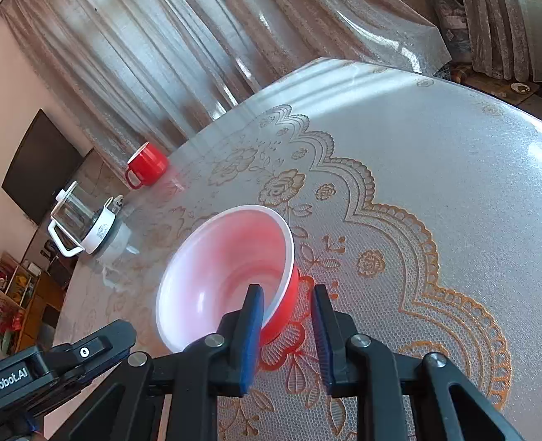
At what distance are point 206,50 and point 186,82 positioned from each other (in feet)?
0.79

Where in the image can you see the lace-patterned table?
(479, 203)

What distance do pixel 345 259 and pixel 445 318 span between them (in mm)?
83

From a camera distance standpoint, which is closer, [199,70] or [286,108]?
[286,108]

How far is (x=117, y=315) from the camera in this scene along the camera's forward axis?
0.30 meters

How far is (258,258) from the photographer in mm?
198

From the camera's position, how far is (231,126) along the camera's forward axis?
530 mm

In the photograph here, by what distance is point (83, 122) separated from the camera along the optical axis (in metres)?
1.35

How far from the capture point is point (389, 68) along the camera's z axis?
1.137 feet

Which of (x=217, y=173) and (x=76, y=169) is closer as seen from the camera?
(x=217, y=173)

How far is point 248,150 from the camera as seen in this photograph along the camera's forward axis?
0.39m

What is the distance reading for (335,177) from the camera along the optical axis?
0.24m

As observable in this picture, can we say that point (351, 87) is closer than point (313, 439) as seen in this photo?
No

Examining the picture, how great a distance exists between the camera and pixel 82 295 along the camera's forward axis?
1.455 ft

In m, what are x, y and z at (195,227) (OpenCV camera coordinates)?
(-0.099, 0.009, 0.325)

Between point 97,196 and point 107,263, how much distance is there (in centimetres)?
178.5

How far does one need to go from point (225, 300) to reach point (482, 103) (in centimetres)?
33.5

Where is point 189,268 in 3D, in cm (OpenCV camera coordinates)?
(-6.5, 3.8, 19.5)
